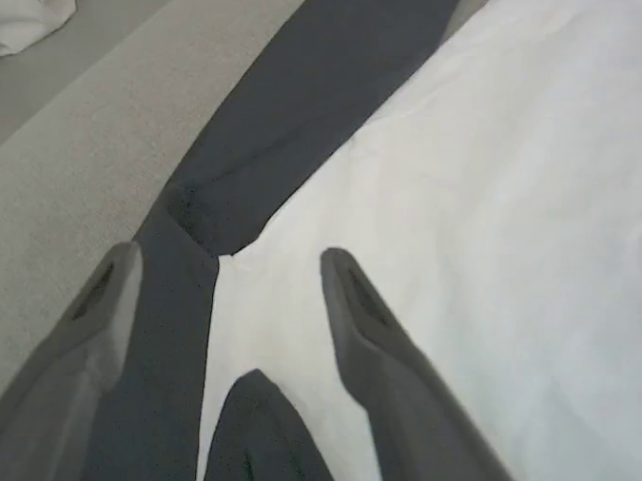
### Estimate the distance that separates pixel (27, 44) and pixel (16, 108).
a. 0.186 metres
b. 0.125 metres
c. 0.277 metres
c

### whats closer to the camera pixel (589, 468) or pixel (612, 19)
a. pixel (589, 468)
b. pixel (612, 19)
a

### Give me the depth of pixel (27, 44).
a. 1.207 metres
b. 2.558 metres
a

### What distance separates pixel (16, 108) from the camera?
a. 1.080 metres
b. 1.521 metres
a

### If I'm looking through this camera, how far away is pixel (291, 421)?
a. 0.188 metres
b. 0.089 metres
a

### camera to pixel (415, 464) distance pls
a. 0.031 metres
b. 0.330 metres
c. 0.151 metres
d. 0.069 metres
d

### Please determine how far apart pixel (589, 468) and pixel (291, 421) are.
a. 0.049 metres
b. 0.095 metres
b

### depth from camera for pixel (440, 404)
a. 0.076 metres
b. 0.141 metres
a

